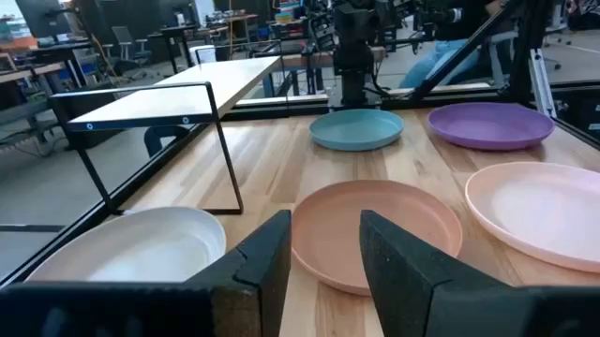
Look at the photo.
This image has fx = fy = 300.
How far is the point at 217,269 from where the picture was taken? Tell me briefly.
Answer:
About 64 mm from the camera.
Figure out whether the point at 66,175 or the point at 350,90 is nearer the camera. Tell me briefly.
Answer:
The point at 350,90.
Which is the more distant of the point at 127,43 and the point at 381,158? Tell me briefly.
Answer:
The point at 127,43 is the more distant one.
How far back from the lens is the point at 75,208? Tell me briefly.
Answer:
Roughly 2228 mm.
